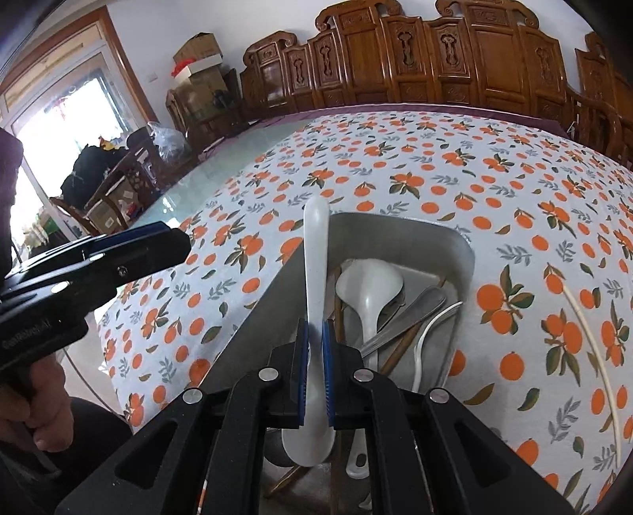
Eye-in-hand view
Operator: what is distance of the metal tray at (461, 246) to the camera
A) 14 centimeters
B) 20 centimeters
C) 29 centimeters
D) 41 centimeters
Robot: A
Operator: I'd like to know the distance between the metal tray at (461, 246) and the spot at (122, 202).
A) 164 centimeters
B) 511 centimeters
C) 289 centimeters
D) 93 centimeters
Robot: A
Operator: What's the depth of the spot at (441, 242) in this frame?
A) 5 centimeters
B) 26 centimeters
C) 9 centimeters
D) 16 centimeters
Robot: D
Operator: Can you tell how far the spot at (374, 267) is from the camera?
A) 19 centimeters
B) 11 centimeters
Robot: A
Operator: From the camera, how far is the spot at (290, 66)?
A) 69 centimeters
B) 118 centimeters
C) 40 centimeters
Robot: B
Operator: What's the range from the camera to the spot at (495, 303)?
A) 32 centimeters
B) 22 centimeters
C) 15 centimeters
D) 46 centimeters
Robot: C
